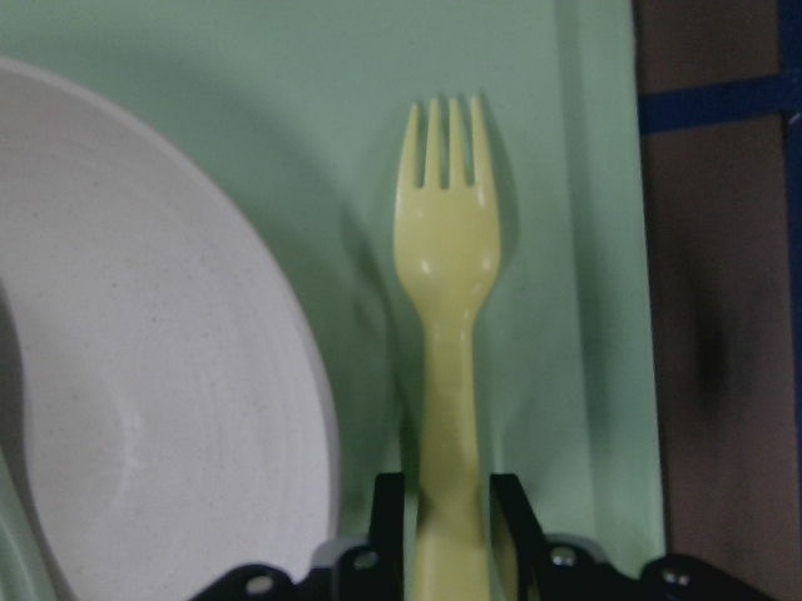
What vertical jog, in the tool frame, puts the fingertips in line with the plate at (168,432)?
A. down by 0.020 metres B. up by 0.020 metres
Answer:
B
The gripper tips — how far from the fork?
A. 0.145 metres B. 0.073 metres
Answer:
B
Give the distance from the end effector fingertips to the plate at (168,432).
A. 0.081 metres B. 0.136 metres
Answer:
A
